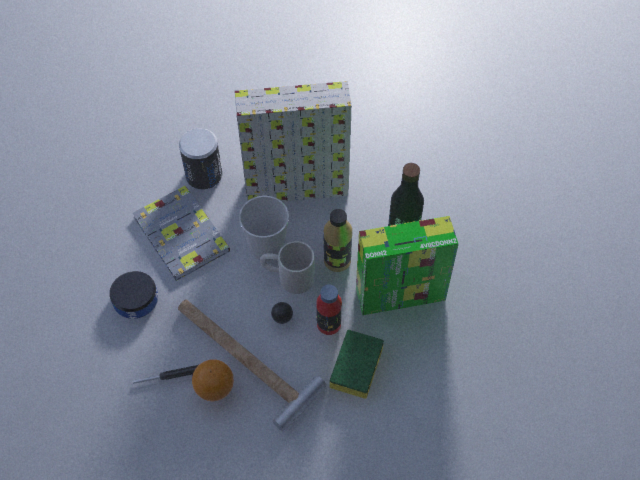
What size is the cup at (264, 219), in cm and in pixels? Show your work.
Physical size ≈ 10.9 cm
Opposite edges: (258, 196), (274, 253)
Size in the image = √((274 - 258)² + (253 - 196)²) = 59 px
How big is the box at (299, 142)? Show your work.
Physical size ≈ 19.9 cm
Opposite edges: (241, 147), (350, 138)
Size in the image = √((350 - 241)² + (147 - 138)²) = 109 px
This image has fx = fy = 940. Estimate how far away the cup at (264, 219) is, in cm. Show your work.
Depth = focal length × physical size / size in the image = 940 × 10.9 / 59 = 173.7 cm
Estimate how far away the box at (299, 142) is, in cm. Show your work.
Depth = focal length × physical size / size in the image = 940 × 19.9 / 109 = 171.6 cm
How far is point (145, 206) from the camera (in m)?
1.841
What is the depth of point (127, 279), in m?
1.733
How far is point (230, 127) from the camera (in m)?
1.963
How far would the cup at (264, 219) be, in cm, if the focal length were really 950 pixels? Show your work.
Depth = focal length × physical size / size in the image = 950 × 10.9 / 59 = 175.5 cm
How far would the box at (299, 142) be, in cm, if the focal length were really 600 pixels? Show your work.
Depth = focal length × physical size / size in the image = 600 × 19.9 / 109 = 109.5 cm
